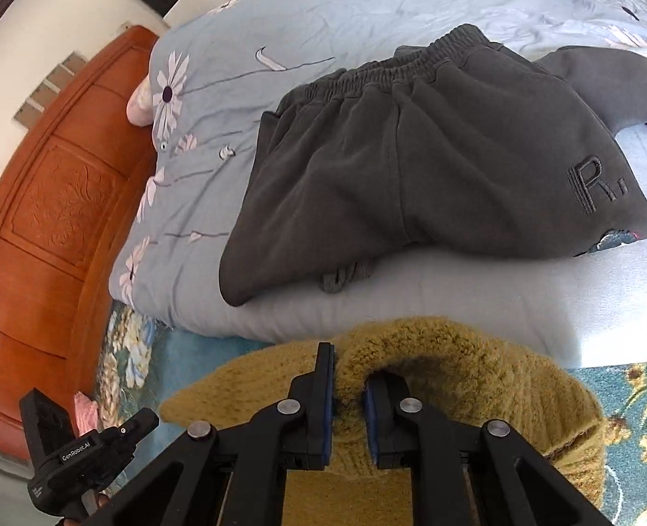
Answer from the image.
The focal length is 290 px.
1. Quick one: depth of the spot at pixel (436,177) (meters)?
0.174
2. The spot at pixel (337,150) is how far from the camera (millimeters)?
221
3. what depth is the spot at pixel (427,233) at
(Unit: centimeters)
18.0
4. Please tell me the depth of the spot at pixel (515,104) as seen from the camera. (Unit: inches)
5.9
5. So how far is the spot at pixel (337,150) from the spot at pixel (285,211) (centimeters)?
6.5
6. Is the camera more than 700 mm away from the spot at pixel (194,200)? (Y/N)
N
